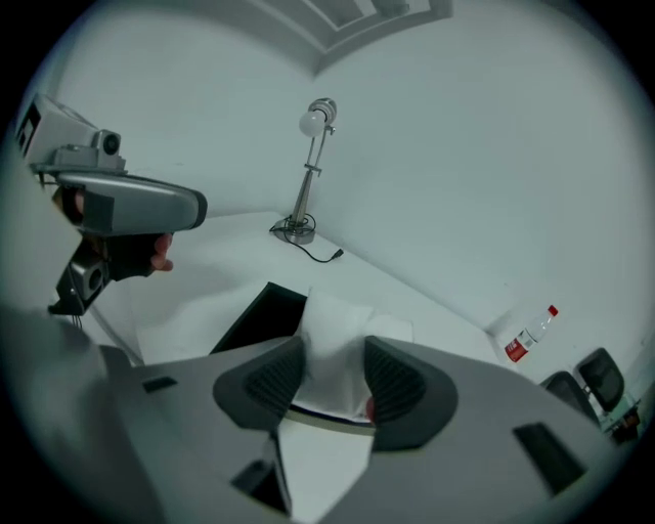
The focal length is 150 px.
Prompt: From the camera, how far is the spot at (376, 342)? Measure in cm. Roughly is fine.
Response: Approximately 10 centimeters.

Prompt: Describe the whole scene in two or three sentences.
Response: A gripper with two dark ribbed fingers is around a crumpled white item above a white table in a pale-walled room. A desk lamp with a loose cord stands at the back of the table, and a bottle with a red cap is off to the right. On the left, a hand holds another gripper-like device with a camera mounted on it.

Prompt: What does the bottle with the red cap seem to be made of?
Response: It seems to be made of clear plastic.

Prompt: What's the depth of the white tissue near (331, 325) in this frame? Measure in cm. Roughly is fine.
Response: Approximately 11 centimeters.

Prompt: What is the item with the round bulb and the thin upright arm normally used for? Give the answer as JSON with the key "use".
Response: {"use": "lighting up a desk or work area"}

